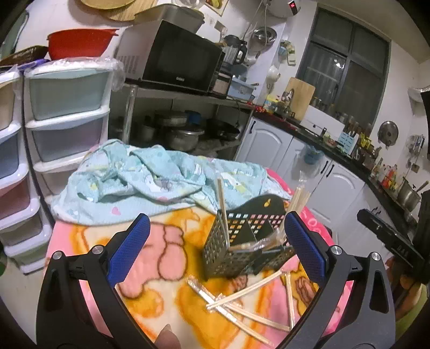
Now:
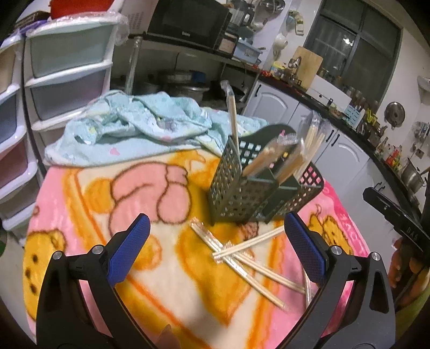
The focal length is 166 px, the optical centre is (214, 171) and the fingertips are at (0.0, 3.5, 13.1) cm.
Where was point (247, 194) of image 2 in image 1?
[238, 255]
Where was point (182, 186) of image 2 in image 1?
[178, 246]
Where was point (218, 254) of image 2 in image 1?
[211, 305]
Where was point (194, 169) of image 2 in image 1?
[189, 228]
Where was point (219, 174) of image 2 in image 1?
[213, 236]
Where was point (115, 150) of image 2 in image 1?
[116, 210]
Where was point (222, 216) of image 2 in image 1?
[215, 274]
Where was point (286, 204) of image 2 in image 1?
[270, 262]
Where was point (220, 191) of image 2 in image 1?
[214, 251]
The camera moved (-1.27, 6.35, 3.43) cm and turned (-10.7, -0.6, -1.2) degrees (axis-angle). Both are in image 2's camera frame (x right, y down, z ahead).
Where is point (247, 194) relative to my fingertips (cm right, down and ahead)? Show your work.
In image 1: (238, 255)
Lens distortion: too large to triangulate
Depth by eye ≈ 21.8 cm
Right of the camera = (x - centre x) * depth / focal length = (247 - 214) * 21.8 / 166 = 4.3 cm
Down from the camera = (y - centre y) * depth / focal length = (194 - 171) * 21.8 / 166 = 3.0 cm
From the fingertips = (right, down, depth) - fingertips = (4.3, 3.0, 21.8) - (0.0, 3.5, 13.1) = (4.3, -0.5, 8.7) cm
Would the fingertips close on that exact spot? no
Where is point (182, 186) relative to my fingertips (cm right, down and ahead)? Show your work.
In image 1: (178, 246)
Lens distortion: too large to triangulate
Depth by eye ≈ 29.3 cm
Right of the camera ≈ -5.9 cm
Down from the camera ≈ 2.7 cm
From the fingertips = (right, down, depth) - fingertips = (-5.9, 2.7, 29.3) - (0.0, 3.5, 13.1) = (-5.9, -0.8, 16.2) cm
Would the fingertips close on that exact spot? no
